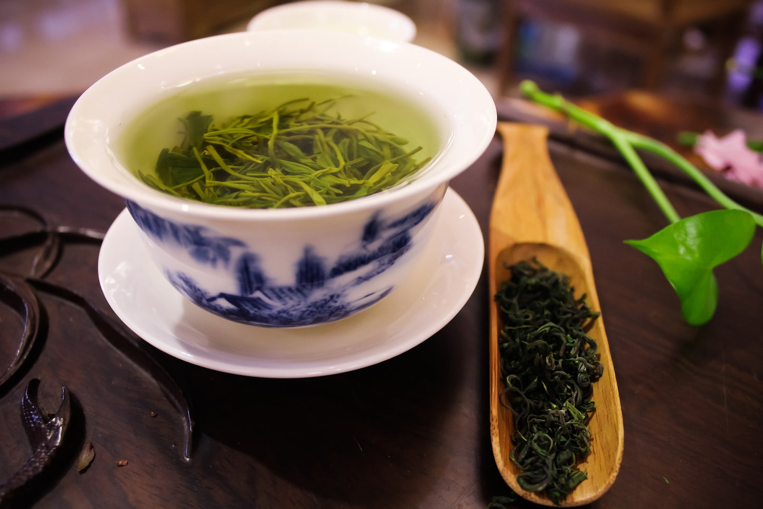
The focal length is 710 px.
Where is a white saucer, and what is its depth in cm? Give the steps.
Pixel: (309, 342)
Opposite edges: (120, 318), (471, 293)
Size in the image = √((471 - 120)² + (318 - 293)²) = 352 px
Real size ≈ 9.3 cm
Distance = focal length · real size / size in the image = 710 · 9.3 / 352 = 18.8 cm
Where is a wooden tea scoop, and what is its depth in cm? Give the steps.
Pixel: (562, 250)
Opposite edges: (519, 125), (580, 505)
Size in the image = √((580 - 519)² + (505 - 125)²) = 385 px
Real size ≈ 12.5 cm
Distance = focal length · real size / size in the image = 710 · 12.5 / 385 = 23.1 cm
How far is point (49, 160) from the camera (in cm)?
27.2
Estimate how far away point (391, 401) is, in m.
0.186
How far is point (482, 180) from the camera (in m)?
0.275
